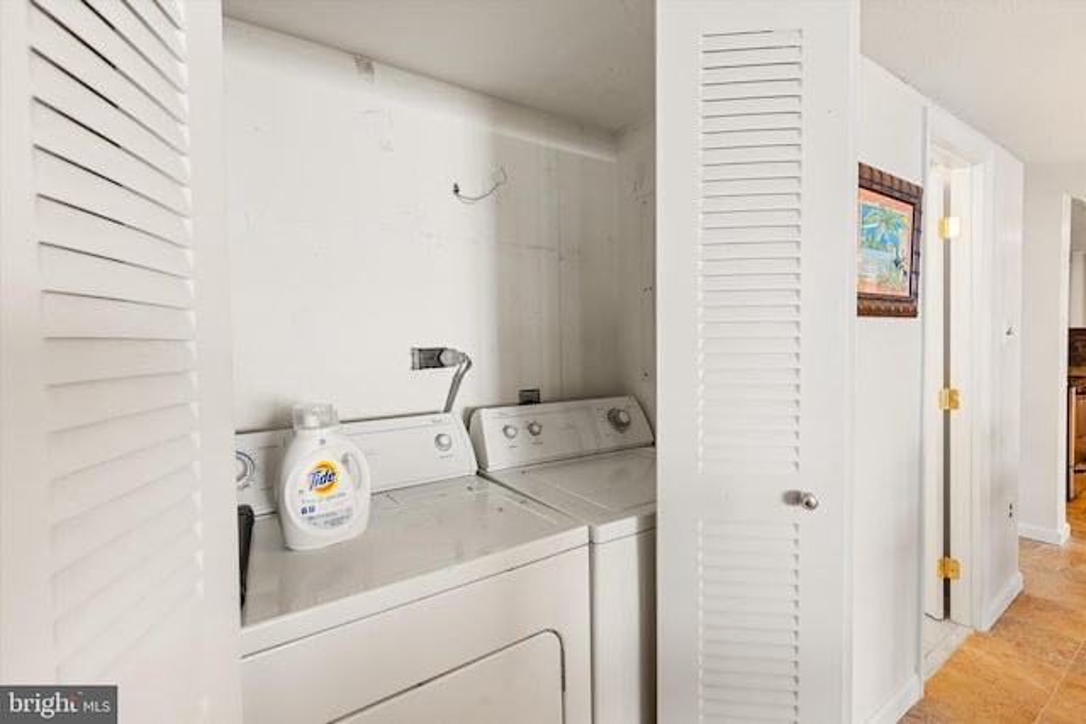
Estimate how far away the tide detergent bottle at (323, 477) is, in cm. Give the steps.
Edges: (323, 404), (323, 548)
Actual size ~ 35.1 cm
Size in the image = 548 - 404 = 144 px
Focal length ~ 500 px
Distance from the camera = focal length * actual size / size in the image = 500 * 35.1 / 144 = 121.9 cm
